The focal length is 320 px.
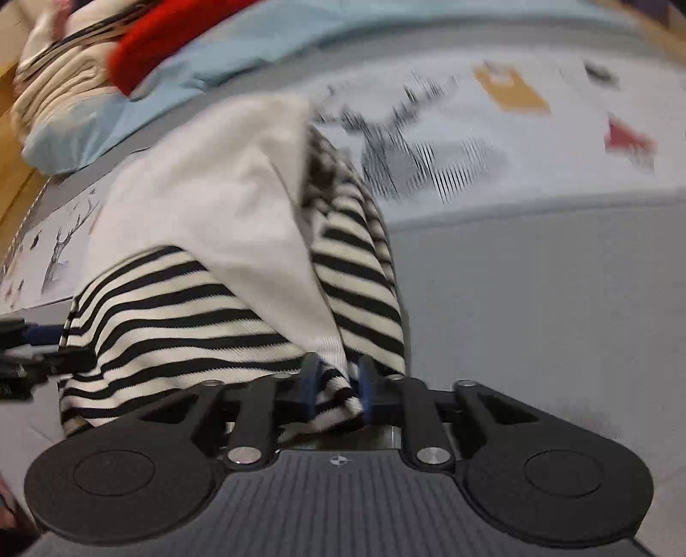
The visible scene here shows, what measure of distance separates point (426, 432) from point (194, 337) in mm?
129

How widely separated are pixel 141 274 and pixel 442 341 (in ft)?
0.604

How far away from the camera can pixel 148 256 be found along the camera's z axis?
17.4 cm

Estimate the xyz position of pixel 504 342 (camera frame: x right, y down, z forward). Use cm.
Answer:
(9.1, 3.1, 16.3)

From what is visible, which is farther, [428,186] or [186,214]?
[428,186]

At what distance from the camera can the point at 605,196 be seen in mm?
179

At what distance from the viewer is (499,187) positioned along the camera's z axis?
214 millimetres

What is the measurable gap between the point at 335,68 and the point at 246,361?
0.451 metres

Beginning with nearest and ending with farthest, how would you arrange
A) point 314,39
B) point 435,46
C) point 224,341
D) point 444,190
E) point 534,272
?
point 224,341
point 534,272
point 444,190
point 435,46
point 314,39

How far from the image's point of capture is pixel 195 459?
5.2cm

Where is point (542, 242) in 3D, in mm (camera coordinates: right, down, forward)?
(132, -30, 182)

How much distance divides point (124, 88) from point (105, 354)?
87.6 centimetres

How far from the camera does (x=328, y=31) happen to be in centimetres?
45.1

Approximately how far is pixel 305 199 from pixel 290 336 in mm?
87

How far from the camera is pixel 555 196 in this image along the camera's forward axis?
0.637 feet

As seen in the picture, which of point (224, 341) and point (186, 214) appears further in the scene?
point (186, 214)

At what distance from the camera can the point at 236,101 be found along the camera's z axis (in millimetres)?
227

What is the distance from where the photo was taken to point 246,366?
147mm

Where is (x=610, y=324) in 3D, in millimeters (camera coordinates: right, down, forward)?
(160, 22, 142)

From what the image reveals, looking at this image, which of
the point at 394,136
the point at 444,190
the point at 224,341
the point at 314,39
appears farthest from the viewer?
the point at 314,39

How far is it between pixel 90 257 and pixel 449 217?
288 millimetres

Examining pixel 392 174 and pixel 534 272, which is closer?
pixel 534 272

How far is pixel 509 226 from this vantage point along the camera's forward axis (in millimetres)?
196
